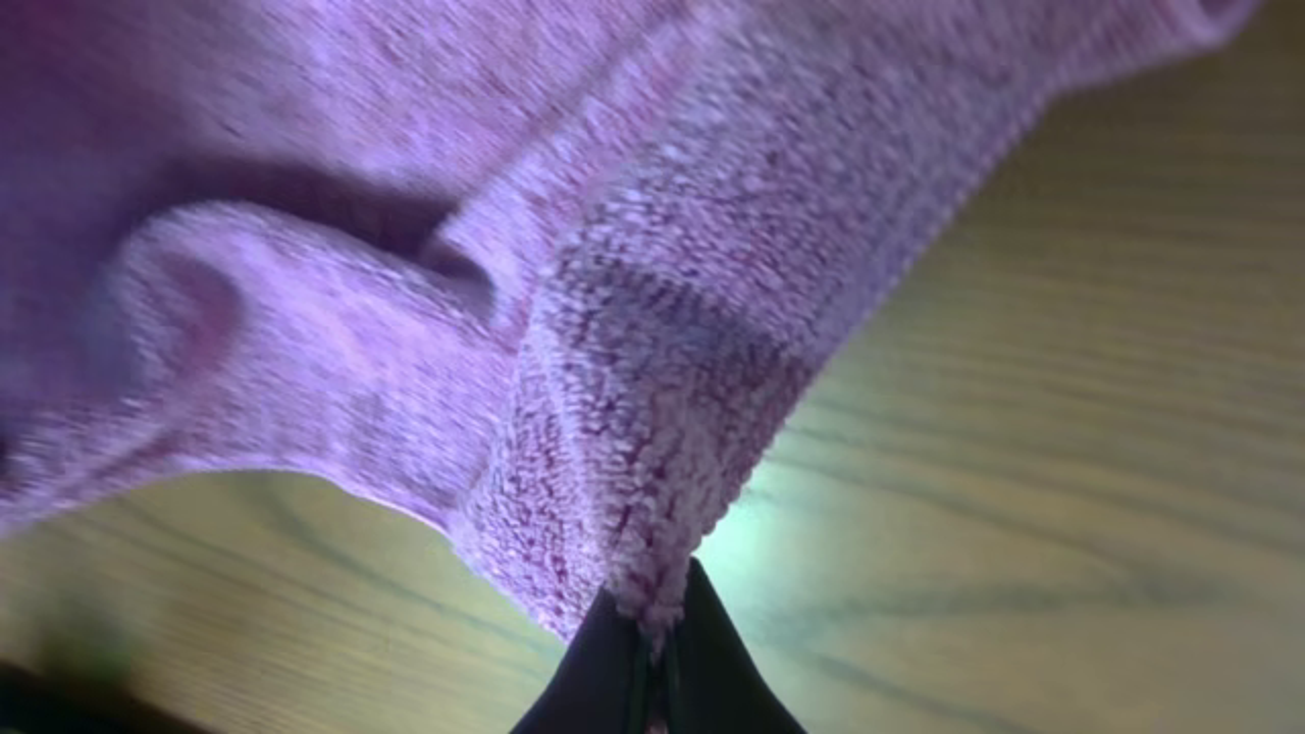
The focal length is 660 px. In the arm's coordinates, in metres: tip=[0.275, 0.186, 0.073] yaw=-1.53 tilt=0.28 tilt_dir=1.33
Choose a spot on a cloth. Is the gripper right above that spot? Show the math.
Cloth: at (455, 253)
Where the gripper would land: (736, 387)
Gap right in the image ≈ -0.069 m
Gap up in the image ≈ 0.035 m
Image right, in the arm's axes = (cos(yaw), sin(yaw)) = (cos(-1.53), sin(-1.53)) = (0.041, -0.999)
Image up, in the arm's axes = (-sin(yaw), cos(yaw)) = (0.999, 0.041)
Move = gap right × image right + gap up × image up = -0.069 × (0.041, -0.999) + 0.035 × (0.999, 0.041) = (0.032, 0.070) m
Goal = tip + move = (0.275, 0.186) + (0.032, 0.070) = (0.307, 0.256) m
Distance to move = √(0.032² + 0.070²) = 0.077 m
Lined up (within 0.02 m)? 0.077 ≥ 0.02, so no
